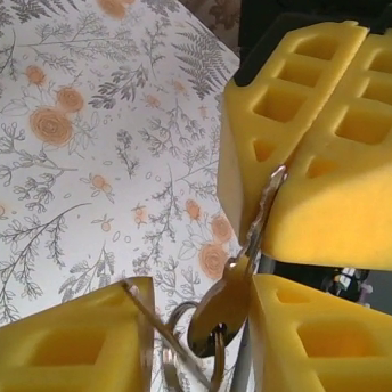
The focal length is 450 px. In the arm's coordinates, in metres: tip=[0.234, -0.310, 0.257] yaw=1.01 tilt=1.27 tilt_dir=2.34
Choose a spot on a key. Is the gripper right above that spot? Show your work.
Key: at (225, 307)
Going straight down, the gripper lands at: (200, 295)
Error right in the picture ~ 0.001 m
Error up in the picture ~ -0.004 m
Picture right, in the arm's axes = (cos(yaw), sin(yaw)) = (cos(1.01), sin(1.01)) = (0.532, 0.847)
Picture up, in the arm's axes = (-sin(yaw), cos(yaw)) = (-0.847, 0.532)
Move = error right * picture right + error up * picture up = 0.001 * (0.532, 0.847) + (-0.004) * (-0.847, 0.532) = (0.004, -0.001) m
New position = tip + move = (0.234, -0.310) + (0.004, -0.001) = (0.238, -0.311) m
Length of the move = sqrt(0.004**2 + (-0.001)**2) = 0.004 m
Lined up (within 0.02 m)? 0.004 < 0.02, so yes
